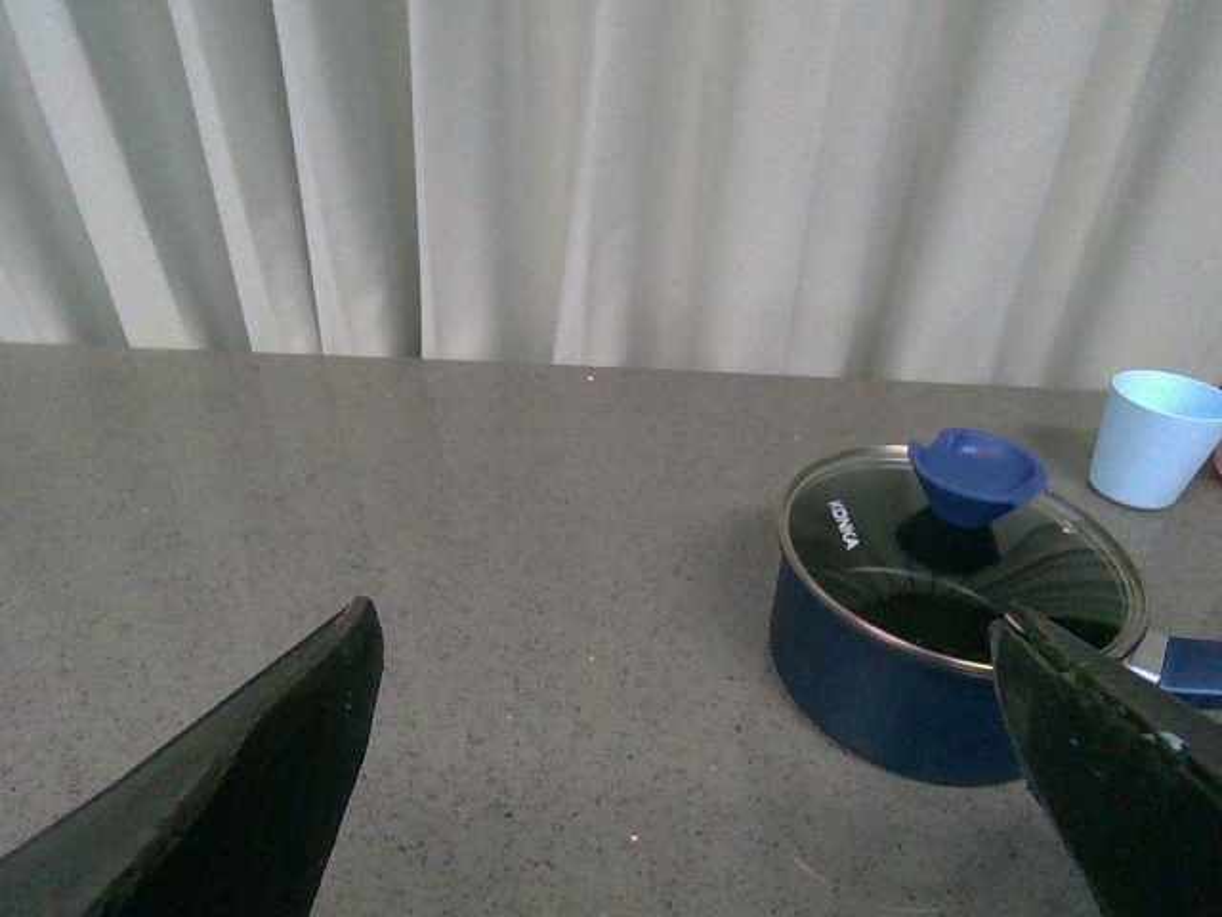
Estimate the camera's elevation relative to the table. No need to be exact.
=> The camera is at 0.30 m.
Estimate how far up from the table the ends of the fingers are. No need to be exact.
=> The tips are 0.23 m up.
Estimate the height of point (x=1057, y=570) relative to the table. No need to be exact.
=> Its height is 0.08 m.
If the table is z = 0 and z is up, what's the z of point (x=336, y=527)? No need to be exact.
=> Its height is 0.00 m.
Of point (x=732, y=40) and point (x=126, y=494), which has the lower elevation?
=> It's point (x=126, y=494).
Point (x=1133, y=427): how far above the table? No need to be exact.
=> Its height is 0.06 m.
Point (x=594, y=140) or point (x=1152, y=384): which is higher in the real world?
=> Point (x=594, y=140) is higher.
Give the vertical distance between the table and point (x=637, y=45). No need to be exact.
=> It's 0.28 m up.
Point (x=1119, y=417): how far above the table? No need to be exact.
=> Its height is 0.06 m.
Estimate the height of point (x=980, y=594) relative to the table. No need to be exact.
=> Its height is 0.08 m.
